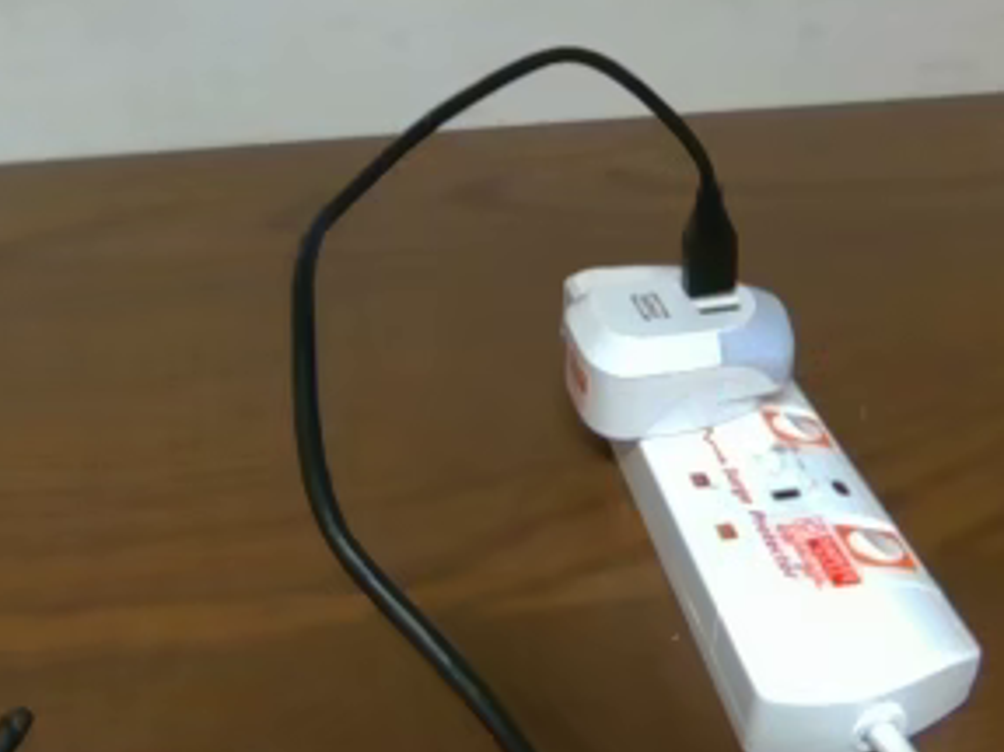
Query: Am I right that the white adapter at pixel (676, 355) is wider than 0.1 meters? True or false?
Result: false
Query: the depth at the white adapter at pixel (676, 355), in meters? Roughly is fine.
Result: About 0.34 meters from the camera.
